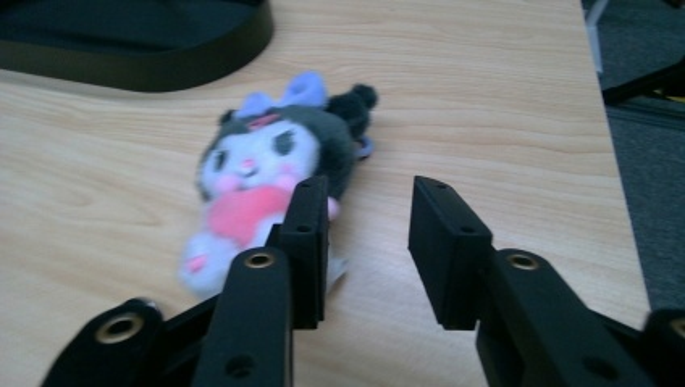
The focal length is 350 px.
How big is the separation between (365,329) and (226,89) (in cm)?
19.3

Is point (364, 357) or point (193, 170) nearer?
point (364, 357)

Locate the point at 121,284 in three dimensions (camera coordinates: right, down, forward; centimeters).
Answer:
(-10.2, 4.3, 16.2)

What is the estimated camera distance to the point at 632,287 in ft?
0.48

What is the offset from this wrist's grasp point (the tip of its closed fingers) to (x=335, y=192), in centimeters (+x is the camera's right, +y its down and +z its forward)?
(-1.2, -0.7, 4.4)

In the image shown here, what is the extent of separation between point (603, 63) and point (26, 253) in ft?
5.31

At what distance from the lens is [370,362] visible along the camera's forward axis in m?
0.14

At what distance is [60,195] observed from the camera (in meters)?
0.20

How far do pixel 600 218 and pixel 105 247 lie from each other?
0.803ft

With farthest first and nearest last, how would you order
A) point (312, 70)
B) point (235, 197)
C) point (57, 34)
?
point (57, 34)
point (312, 70)
point (235, 197)

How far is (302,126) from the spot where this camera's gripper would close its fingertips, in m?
0.06

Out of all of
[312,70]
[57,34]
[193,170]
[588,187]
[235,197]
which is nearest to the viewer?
[235,197]

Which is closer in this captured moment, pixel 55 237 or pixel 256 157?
pixel 256 157

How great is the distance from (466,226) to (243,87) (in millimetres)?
218

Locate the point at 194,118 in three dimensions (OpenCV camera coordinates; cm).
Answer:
(-9.9, -5.0, 23.5)

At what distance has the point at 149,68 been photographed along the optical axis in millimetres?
239

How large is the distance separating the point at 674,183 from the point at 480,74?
1.04 meters

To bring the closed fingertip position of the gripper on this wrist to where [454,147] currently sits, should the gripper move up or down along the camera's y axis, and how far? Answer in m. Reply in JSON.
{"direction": "up", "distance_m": 0.033}

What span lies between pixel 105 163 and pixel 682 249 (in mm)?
1126

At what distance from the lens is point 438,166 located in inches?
7.68

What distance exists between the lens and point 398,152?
20.4 centimetres

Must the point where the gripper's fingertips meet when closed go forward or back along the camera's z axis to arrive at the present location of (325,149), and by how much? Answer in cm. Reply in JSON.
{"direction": "forward", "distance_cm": 3.6}

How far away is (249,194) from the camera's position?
0.421ft

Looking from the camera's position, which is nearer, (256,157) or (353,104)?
(256,157)

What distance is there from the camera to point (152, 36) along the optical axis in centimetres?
30.4

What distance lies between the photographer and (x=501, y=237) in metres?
0.17

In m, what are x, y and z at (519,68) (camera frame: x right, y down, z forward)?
(0.125, -0.088, 0.246)
